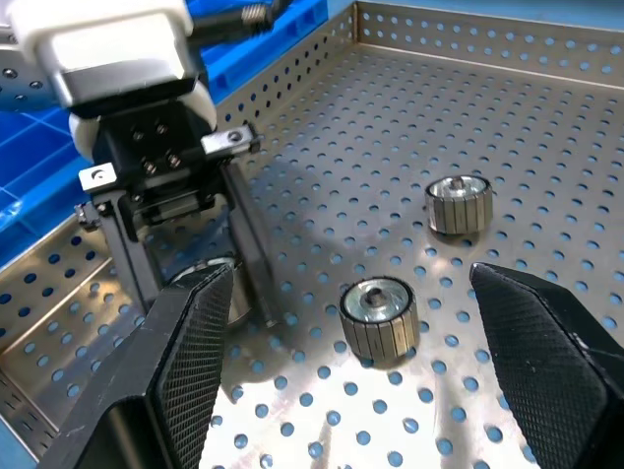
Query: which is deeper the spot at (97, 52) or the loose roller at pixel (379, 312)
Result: I think the loose roller at pixel (379, 312).
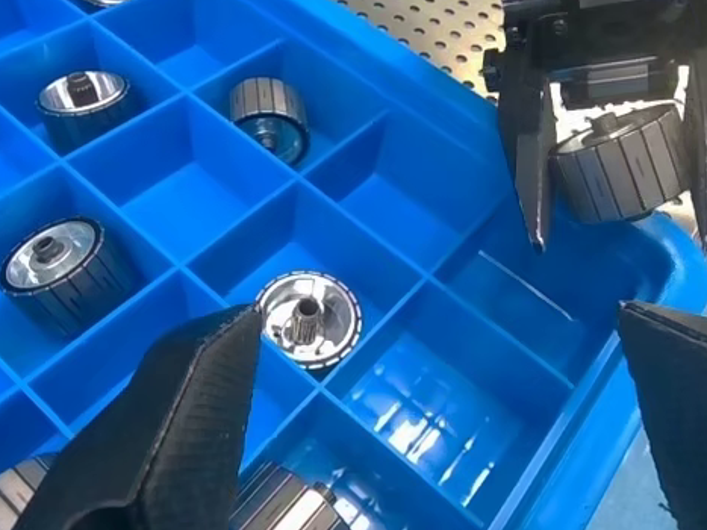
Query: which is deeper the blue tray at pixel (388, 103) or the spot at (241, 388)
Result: I think the blue tray at pixel (388, 103).
